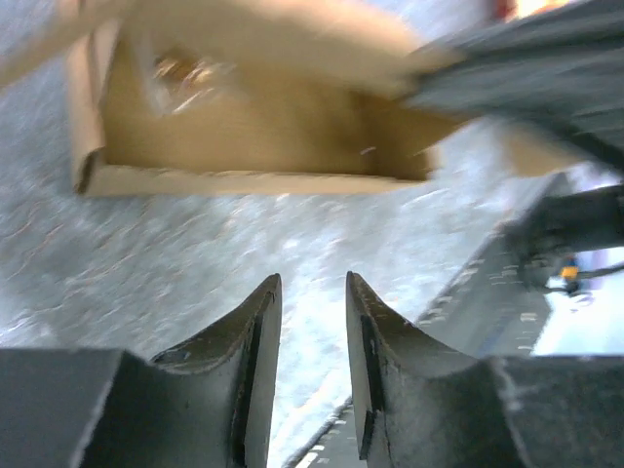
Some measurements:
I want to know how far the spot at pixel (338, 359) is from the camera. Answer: approximately 22.9cm
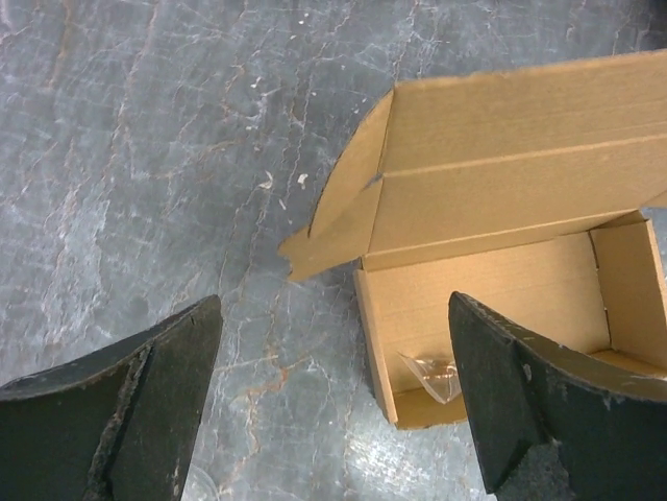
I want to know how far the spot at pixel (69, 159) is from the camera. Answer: approximately 26.8cm
